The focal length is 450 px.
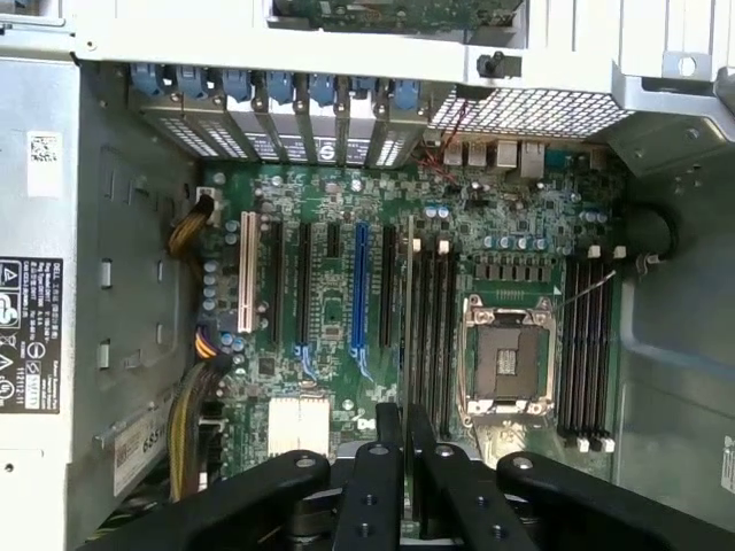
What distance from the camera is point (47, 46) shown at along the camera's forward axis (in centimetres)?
17.9

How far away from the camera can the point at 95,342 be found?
204 mm

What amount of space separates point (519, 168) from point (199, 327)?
249mm

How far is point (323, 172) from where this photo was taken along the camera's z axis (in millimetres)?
338

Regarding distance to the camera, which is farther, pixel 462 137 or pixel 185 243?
pixel 462 137

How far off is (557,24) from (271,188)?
0.892 feet

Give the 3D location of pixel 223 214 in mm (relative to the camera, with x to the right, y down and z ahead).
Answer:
(-105, -49, 332)

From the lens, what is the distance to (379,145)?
0.27 meters

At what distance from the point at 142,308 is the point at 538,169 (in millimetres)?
271

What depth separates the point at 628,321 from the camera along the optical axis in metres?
0.35

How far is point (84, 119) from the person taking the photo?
0.613 ft

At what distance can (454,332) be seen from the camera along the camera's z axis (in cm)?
34.5

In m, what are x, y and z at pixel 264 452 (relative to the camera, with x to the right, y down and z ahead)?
(-0.077, 0.130, 0.340)

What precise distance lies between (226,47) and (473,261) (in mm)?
230

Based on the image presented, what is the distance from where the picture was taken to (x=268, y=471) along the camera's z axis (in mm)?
95

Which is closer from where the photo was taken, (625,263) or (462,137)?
(462,137)

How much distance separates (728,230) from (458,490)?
26.7 cm

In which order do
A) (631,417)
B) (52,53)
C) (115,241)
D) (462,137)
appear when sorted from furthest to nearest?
1. (631,417)
2. (462,137)
3. (115,241)
4. (52,53)

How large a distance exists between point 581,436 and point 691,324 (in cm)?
11.5

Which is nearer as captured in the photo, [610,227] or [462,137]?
[462,137]

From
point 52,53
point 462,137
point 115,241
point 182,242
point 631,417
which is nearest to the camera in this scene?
point 52,53

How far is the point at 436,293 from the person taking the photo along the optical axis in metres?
0.34

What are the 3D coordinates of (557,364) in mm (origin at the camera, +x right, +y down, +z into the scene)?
(150, 66, 353)
